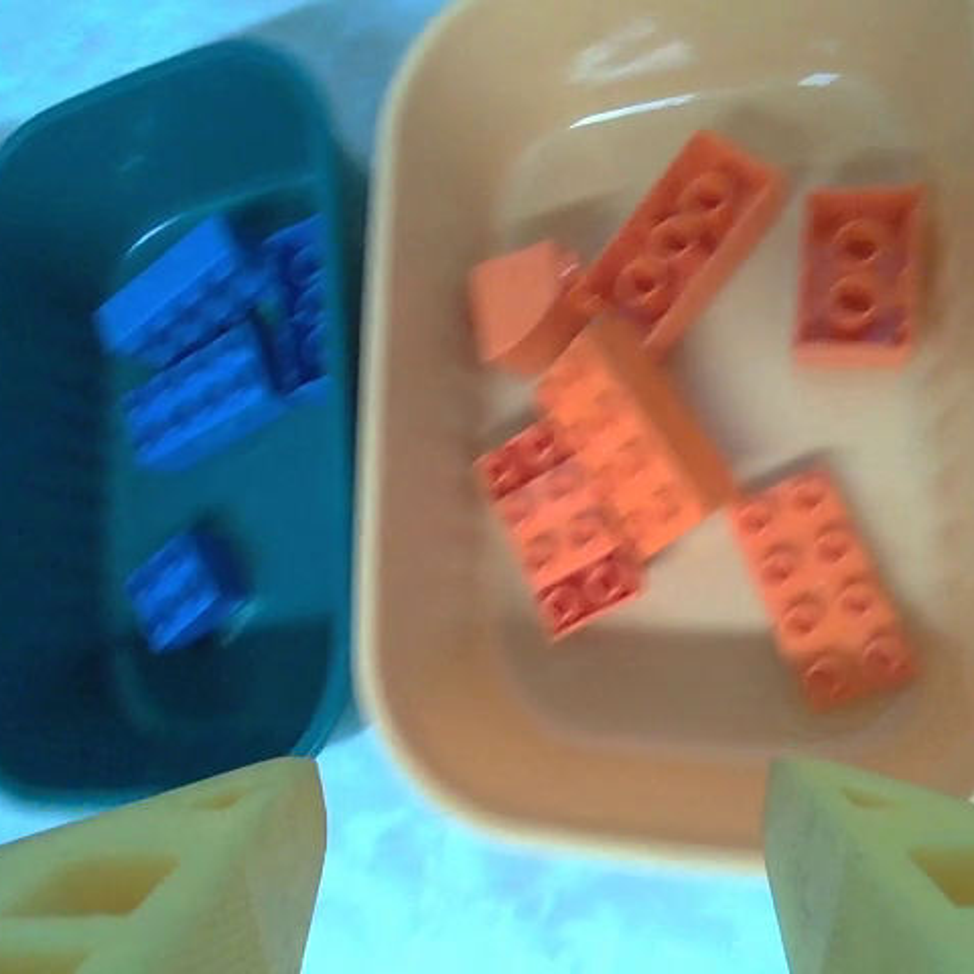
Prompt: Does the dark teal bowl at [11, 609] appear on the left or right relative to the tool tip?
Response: Left.

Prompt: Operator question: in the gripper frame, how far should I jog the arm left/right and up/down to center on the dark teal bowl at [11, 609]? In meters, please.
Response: 0.192m to the left / 0.090m down.

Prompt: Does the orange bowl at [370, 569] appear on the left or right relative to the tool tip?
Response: Left.

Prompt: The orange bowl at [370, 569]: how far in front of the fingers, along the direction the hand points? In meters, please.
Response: 0.117m.

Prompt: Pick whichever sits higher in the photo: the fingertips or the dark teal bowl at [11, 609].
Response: The dark teal bowl at [11, 609].

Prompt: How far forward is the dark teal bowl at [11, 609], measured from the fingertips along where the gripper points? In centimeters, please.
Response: 17.4cm.

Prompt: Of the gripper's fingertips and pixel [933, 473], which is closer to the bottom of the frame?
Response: The gripper's fingertips.

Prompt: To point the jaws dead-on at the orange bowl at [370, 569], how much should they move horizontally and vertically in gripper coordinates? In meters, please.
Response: 0.045m to the left / 0.039m down.

